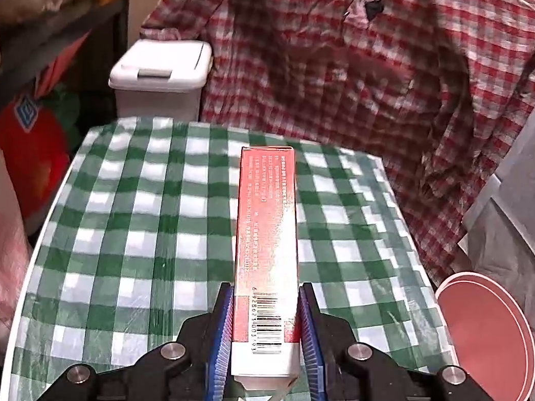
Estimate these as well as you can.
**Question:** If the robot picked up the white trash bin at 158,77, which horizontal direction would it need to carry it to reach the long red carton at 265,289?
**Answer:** Right

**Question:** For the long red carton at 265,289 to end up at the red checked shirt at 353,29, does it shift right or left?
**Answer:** Right

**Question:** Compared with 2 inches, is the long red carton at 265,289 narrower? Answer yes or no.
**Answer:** Yes

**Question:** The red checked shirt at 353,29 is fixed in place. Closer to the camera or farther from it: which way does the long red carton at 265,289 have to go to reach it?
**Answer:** Farther

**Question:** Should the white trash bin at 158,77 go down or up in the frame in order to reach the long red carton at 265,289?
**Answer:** Down

